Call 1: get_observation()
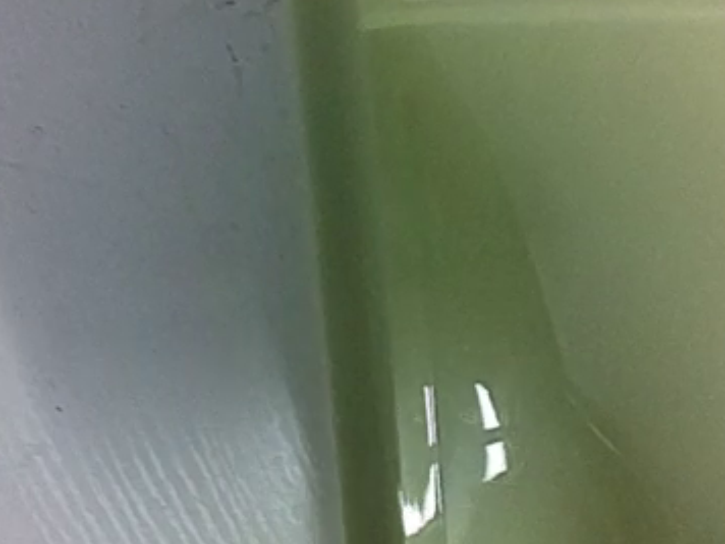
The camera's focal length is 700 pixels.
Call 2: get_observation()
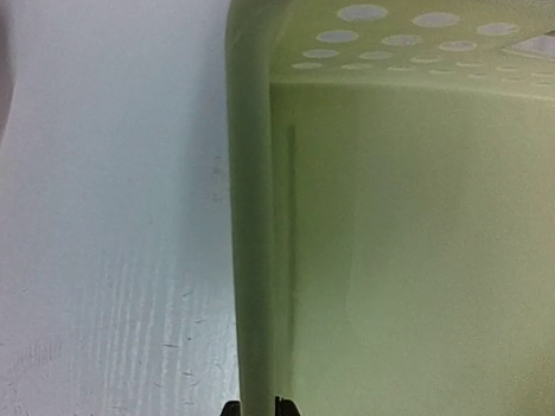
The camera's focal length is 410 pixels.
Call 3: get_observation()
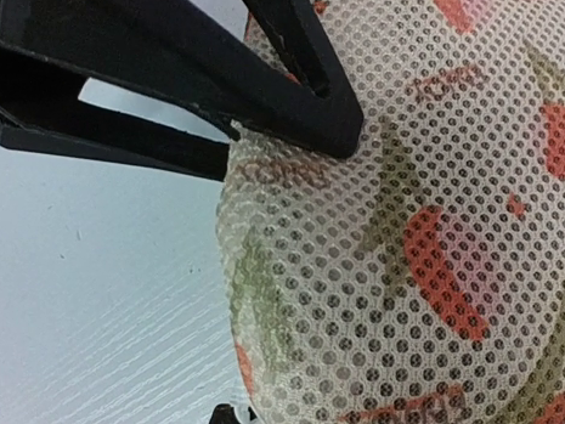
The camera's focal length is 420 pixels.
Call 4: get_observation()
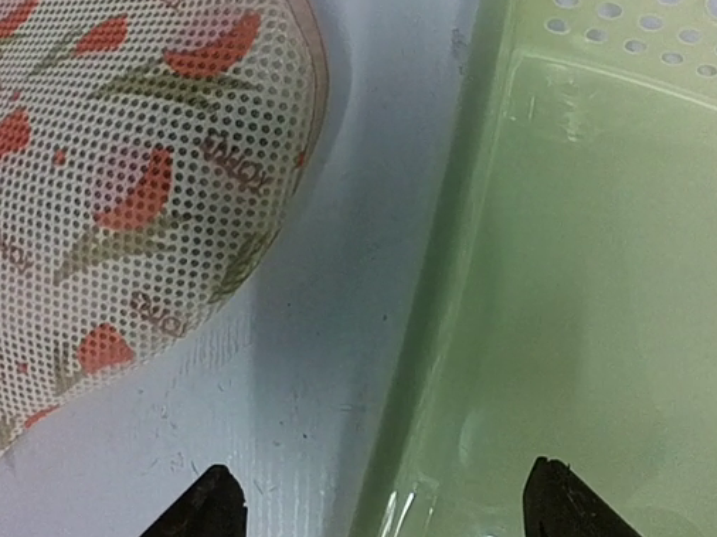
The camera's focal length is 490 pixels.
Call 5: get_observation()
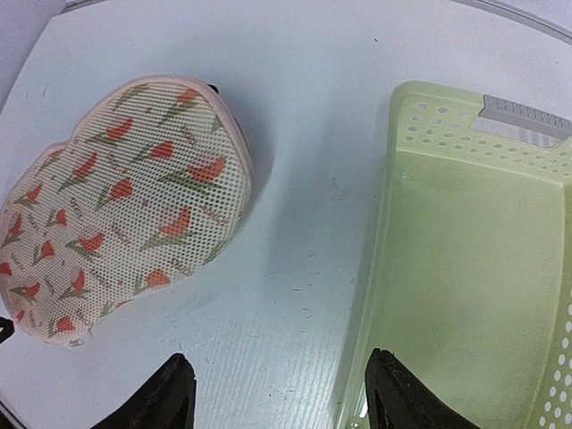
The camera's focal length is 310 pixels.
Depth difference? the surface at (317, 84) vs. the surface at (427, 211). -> approx. 4.0 cm
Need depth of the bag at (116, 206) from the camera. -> approx. 21.6 cm
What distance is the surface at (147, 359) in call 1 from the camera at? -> approx. 14.7 cm
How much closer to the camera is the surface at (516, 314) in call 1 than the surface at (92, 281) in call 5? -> 7.4 cm
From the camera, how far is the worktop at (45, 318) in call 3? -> approx. 16.2 cm
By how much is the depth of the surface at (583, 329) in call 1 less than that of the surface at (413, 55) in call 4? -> 2.4 cm
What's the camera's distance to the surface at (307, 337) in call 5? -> approx. 23.5 cm
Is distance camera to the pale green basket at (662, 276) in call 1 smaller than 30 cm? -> yes
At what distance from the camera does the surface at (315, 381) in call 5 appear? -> approx. 22.7 cm
